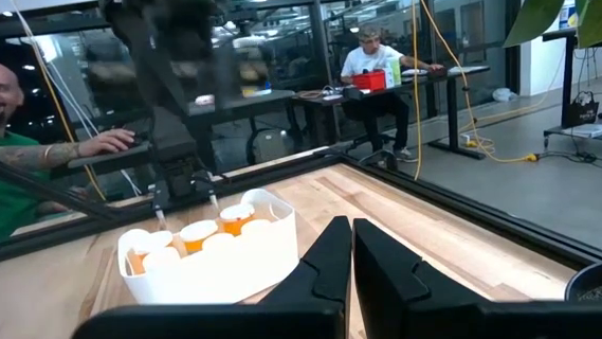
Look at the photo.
1. The spot at pixel (436, 128): more than 20 feet from the lens or not? True or false?
false
2. Compared to the spot at pixel (84, 295), how much farther from the lens is the spot at pixel (331, 6)? [feet]
9.9 feet
3. Tell me the distance from the viewpoint to the spot at pixel (539, 121). [feet]
11.4 feet
4. Pick the nearer of the spot at pixel (402, 253) and the spot at pixel (555, 138).
the spot at pixel (402, 253)
5. How far off is the spot at pixel (539, 121) from the spot at pixel (436, 128)? [feet]
3.6 feet
6. How far back from the lens is the spot at pixel (202, 170)? [feet]
2.6 feet
